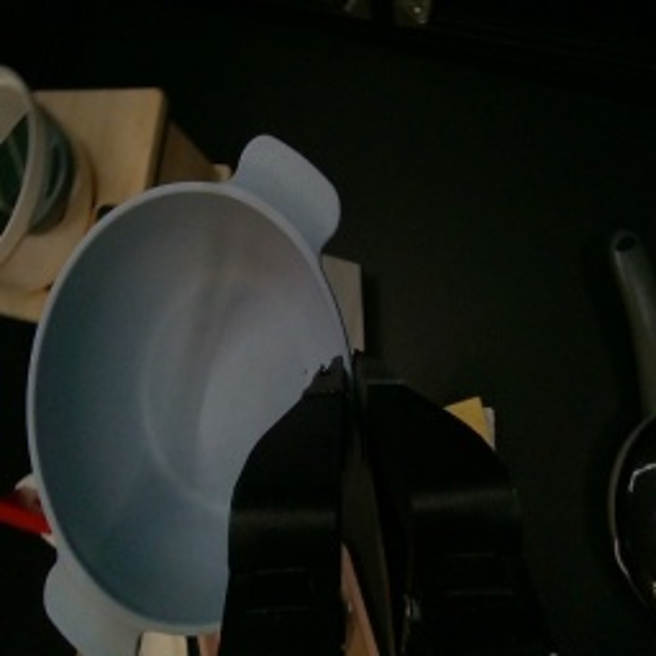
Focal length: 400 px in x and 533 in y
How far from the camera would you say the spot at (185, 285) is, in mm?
156mm.

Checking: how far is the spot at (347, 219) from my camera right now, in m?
0.349m.

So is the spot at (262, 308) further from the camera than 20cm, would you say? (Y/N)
N.

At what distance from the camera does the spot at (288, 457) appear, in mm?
82mm.

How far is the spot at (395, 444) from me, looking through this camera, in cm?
8.6cm.

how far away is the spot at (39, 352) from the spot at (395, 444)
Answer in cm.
12.3cm.

